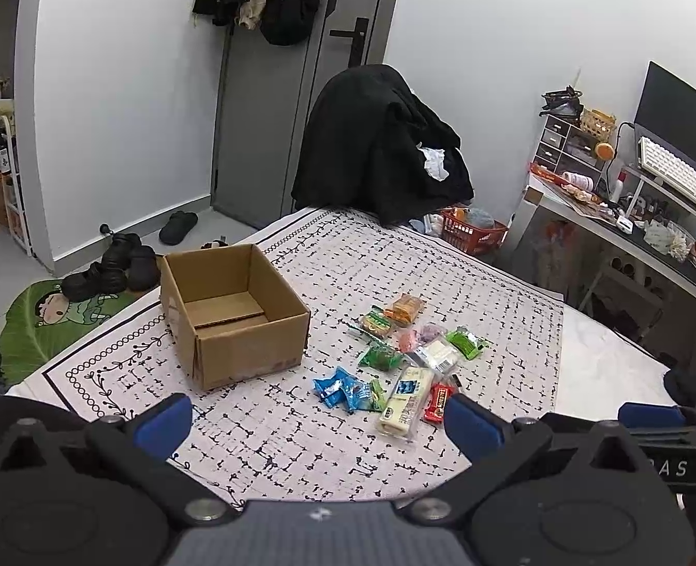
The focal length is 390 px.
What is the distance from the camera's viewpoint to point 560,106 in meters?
0.947

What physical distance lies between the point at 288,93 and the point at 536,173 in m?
1.037

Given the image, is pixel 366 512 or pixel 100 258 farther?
pixel 100 258

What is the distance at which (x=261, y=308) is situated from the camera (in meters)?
0.615

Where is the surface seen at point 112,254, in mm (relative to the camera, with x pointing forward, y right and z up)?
(1270, -892, 122)

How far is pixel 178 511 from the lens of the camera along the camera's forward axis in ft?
0.178

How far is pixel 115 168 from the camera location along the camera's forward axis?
50.40 inches

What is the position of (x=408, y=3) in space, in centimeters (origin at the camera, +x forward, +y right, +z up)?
(109.2, 23.2, 99.1)

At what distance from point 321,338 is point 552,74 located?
1.097 m

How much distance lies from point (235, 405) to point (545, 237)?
1.060 m

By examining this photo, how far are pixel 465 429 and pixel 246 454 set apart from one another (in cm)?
35.2

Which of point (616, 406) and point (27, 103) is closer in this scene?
point (616, 406)

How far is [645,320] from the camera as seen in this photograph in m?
1.035

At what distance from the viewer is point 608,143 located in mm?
897

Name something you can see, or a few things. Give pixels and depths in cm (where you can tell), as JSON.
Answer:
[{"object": "red bar", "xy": [437, 402]}, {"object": "patterned cloth", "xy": [375, 270], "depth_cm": 77.5}, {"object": "red basket", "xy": [473, 229], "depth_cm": 91.0}, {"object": "orange pack", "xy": [404, 307], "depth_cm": 63.2}, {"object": "long cream bar", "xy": [403, 400], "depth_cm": 46.9}, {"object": "cluttered desk", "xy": [634, 218]}]

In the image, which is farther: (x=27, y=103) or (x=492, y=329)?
(x=27, y=103)

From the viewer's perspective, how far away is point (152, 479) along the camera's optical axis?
62mm

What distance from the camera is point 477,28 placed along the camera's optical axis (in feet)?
3.366
